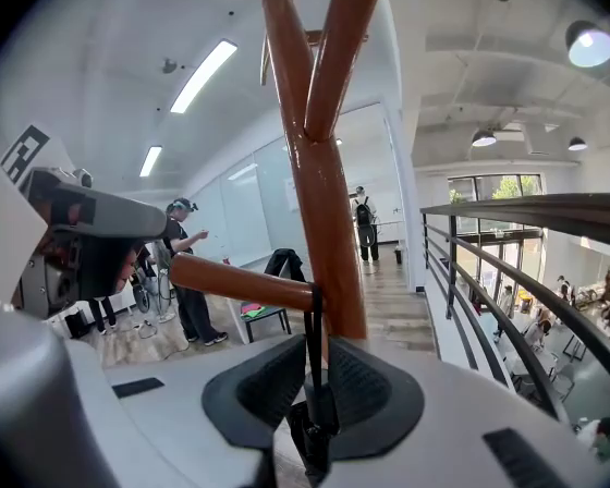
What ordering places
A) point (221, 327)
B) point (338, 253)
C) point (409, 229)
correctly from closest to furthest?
point (338, 253) → point (409, 229) → point (221, 327)

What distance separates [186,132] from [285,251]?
10.931 feet

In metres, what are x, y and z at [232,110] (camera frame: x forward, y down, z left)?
(2.304, -2.294, 1.260)

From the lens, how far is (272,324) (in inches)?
67.18

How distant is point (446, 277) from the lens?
1.096 meters

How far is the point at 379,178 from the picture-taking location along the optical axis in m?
3.568

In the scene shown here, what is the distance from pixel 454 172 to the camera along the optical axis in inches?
121.60

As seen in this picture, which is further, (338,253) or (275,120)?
(275,120)

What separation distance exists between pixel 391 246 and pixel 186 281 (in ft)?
14.787

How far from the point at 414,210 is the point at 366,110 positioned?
1404 mm

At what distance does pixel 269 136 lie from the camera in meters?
2.310

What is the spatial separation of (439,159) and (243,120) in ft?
14.617

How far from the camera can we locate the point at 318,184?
9.2 cm

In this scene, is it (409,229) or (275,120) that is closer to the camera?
(409,229)

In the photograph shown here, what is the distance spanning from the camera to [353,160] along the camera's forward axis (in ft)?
12.366

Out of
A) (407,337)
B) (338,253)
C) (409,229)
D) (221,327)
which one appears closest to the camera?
(338,253)

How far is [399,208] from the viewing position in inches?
78.31

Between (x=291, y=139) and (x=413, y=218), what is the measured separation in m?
1.915

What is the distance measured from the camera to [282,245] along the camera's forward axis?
102.03 inches

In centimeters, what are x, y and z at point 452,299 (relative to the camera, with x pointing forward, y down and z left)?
(92.8, 40.3, -111.2)

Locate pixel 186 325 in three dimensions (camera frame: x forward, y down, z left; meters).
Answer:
(1.685, 0.988, 1.497)

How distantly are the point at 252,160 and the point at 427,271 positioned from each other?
3.197m

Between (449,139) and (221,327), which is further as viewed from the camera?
(449,139)
